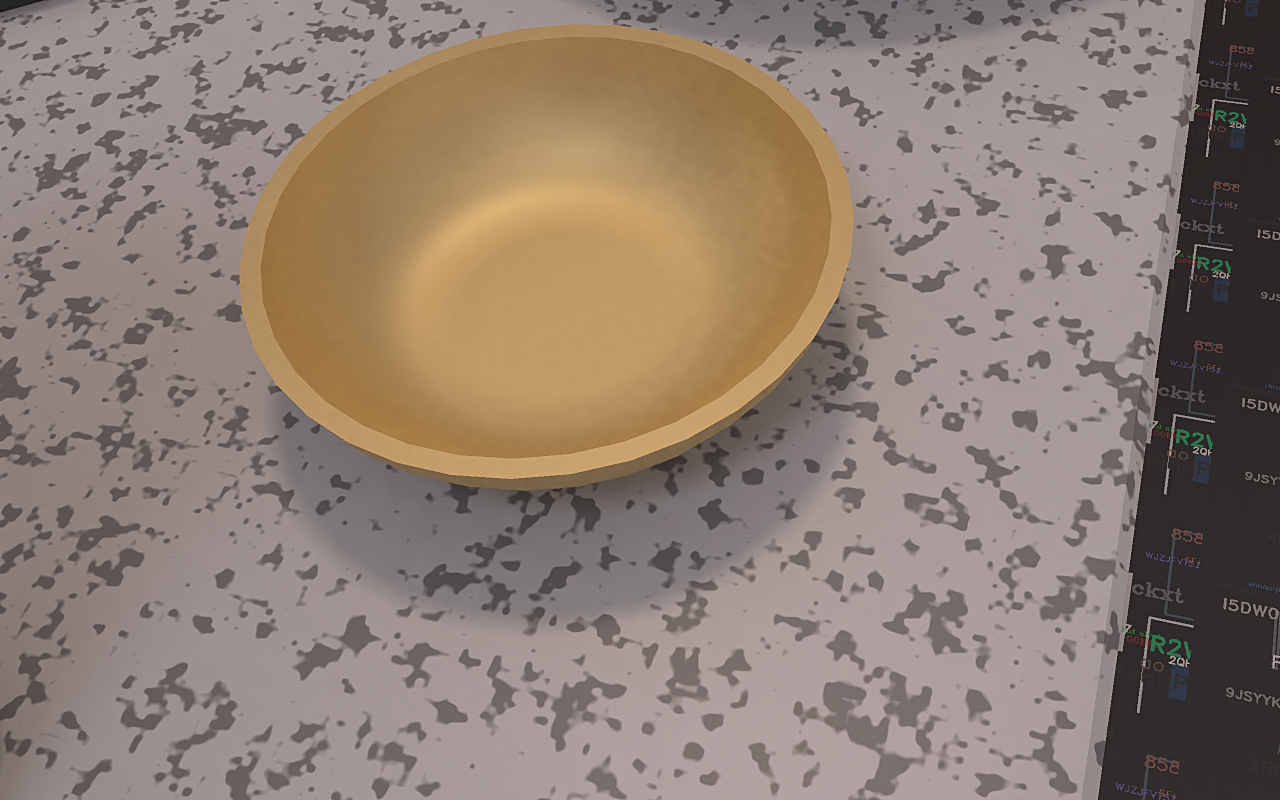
Prompt: If I drew a straight line from the spot at pixel <693, 633> to the bowl at <547, 255>, how long would it be? A rough figure will do.
Response: 7 cm

Prompt: Tell which is farther away: the spot at pixel <900, 791> or the bowl at <547, 255>.
Response: the bowl at <547, 255>

Prompt: From the camera, how far is the spot at pixel <351, 510>? A rough figure will do.
Response: 21 cm

Prompt: Taking depth into account, what's the distance between the spot at pixel <969, 547> and the spot at pixel <900, 791>? A rough figure will do.
Response: 4 cm

Prompt: Seen from the camera, which is farther off, the spot at pixel <510, 147> or the spot at pixel <969, 547>?
Response: the spot at pixel <510, 147>

Prompt: Determine whether the spot at pixel <761, 204> is located at a distance greater than 50 cm from the camera.
Response: no

Prompt: Give me the depth of the spot at pixel <693, 633>. A rough figure will do.
Response: 19 cm

